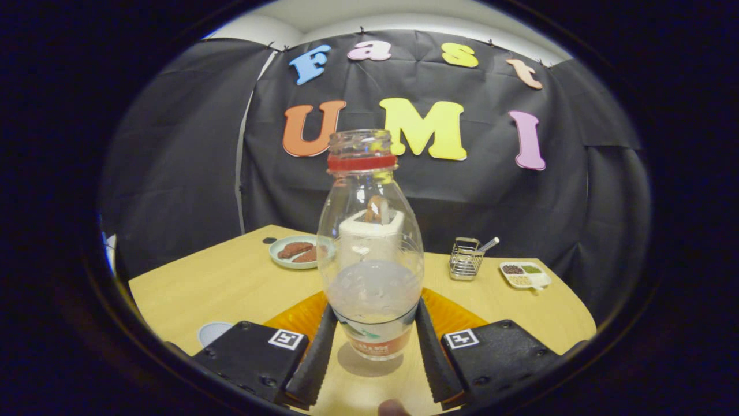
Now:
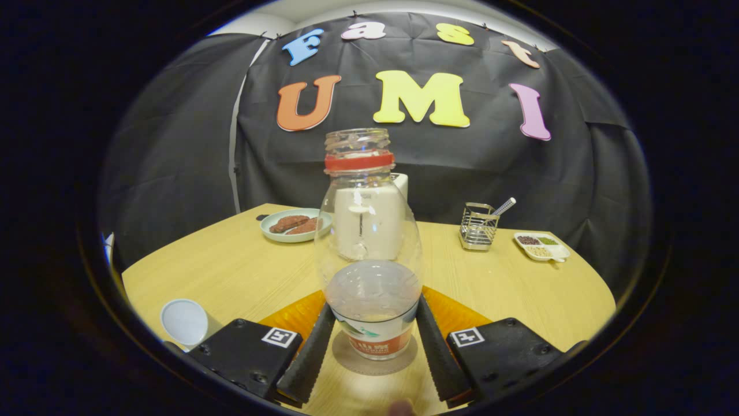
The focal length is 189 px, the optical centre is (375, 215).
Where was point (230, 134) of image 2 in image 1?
[236, 152]
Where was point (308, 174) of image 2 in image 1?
[313, 200]
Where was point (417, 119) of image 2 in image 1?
[416, 152]
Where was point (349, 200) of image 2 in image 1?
moved
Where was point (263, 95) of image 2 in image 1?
[270, 115]
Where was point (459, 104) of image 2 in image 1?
[458, 136]
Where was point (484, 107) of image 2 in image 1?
[481, 138]
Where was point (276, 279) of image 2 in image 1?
[287, 303]
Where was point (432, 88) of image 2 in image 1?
[433, 118]
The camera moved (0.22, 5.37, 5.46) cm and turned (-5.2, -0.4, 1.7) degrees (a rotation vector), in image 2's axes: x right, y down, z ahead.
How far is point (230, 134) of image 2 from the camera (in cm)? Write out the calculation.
In image 1: (236, 152)
Lens distortion: too large to triangulate
Estimated depth ≈ 71.5 cm
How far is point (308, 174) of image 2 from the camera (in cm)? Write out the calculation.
In image 1: (313, 200)
Lens distortion: too large to triangulate
Estimated depth ≈ 72.1 cm
